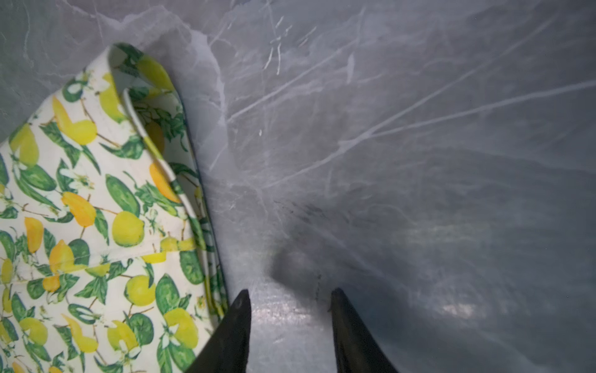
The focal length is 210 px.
Gripper-to-lemon skirt alignment offset, please.
A) right by 4.6 in, up by 1.7 in B) left by 4.6 in, up by 1.7 in C) left by 4.6 in, down by 1.7 in D) right by 4.6 in, down by 1.7 in
C) left by 4.6 in, down by 1.7 in
Range to the lemon skirt?
A) 5.5 in B) 3.4 in
A) 5.5 in
